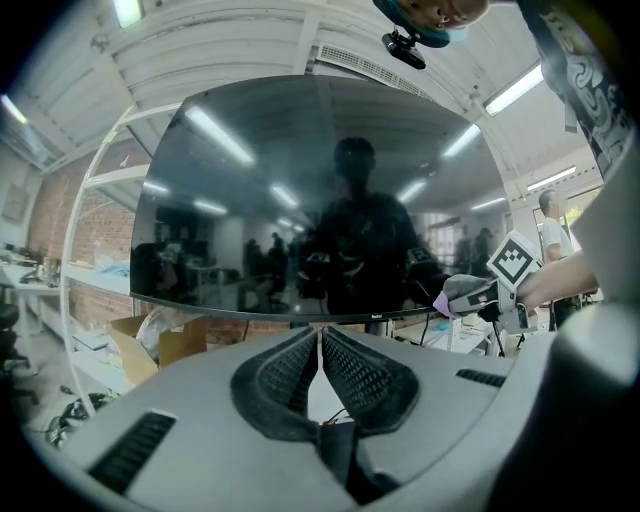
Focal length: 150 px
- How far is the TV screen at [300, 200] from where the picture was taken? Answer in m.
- 0.273 meters
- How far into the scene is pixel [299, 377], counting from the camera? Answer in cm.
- 8.3 centimeters
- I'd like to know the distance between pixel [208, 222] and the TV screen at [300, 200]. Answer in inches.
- 8.0 inches
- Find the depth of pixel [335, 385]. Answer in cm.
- 8.8 centimeters
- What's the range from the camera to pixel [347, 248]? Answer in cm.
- 26.8 centimeters
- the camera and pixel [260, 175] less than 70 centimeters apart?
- yes
